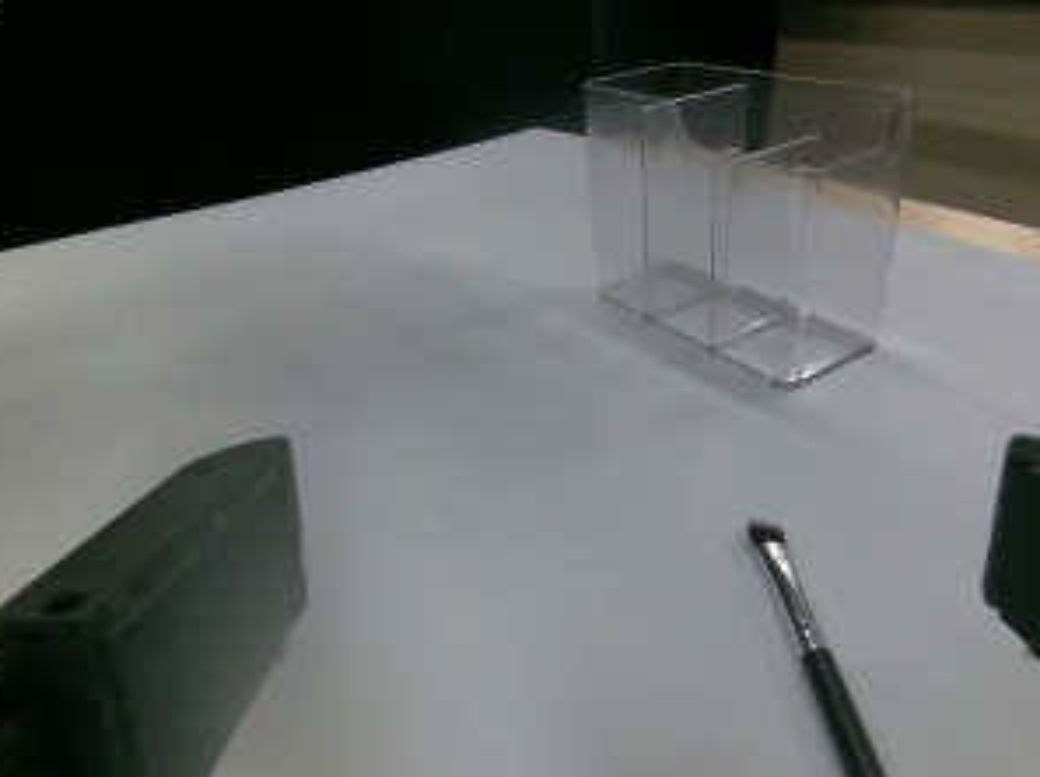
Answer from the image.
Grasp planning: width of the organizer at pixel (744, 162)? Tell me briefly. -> Maybe 0.130 meters.
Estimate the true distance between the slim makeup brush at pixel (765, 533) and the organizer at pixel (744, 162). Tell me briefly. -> Roughly 0.129 meters.
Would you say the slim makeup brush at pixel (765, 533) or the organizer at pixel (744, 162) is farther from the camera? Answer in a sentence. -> The organizer is farther.
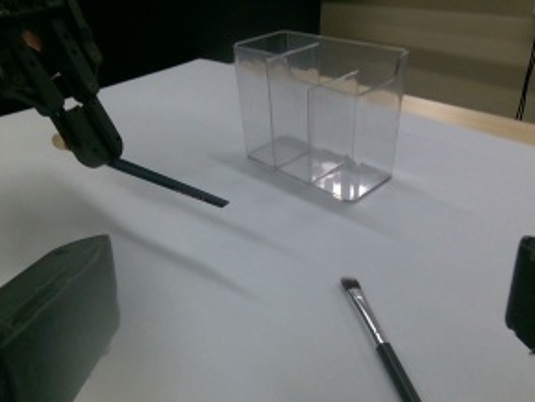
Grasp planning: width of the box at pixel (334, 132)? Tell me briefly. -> Maybe 0.130 meters.
